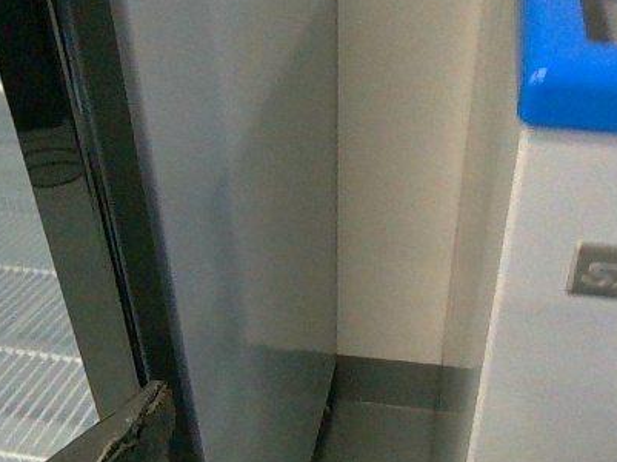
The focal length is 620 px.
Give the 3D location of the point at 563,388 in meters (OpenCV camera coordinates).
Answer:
(0.116, 0.072, 0.266)

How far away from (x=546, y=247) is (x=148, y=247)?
0.634ft

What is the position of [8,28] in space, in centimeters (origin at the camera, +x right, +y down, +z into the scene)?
(-11.3, -7.6, 24.9)

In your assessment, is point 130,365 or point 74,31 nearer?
point 74,31

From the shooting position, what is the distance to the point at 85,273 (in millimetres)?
304

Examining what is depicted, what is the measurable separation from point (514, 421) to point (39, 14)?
265 mm

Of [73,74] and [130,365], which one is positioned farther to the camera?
[130,365]

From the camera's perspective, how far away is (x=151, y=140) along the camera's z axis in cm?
30.5

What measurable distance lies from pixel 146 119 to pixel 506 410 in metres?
0.218

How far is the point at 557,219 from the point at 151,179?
0.625ft

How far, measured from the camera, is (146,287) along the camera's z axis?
32.5cm

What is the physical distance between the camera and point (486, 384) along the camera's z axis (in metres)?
0.273

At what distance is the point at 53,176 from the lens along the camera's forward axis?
0.279 metres

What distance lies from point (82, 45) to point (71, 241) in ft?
0.295

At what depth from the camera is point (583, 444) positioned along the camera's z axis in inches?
11.00

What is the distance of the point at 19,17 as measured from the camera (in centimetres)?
24.7

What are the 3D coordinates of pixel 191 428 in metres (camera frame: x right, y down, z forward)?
(-0.076, 0.129, 0.400)

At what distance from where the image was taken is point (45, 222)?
0.293 m

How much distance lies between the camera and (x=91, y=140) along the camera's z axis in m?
0.273
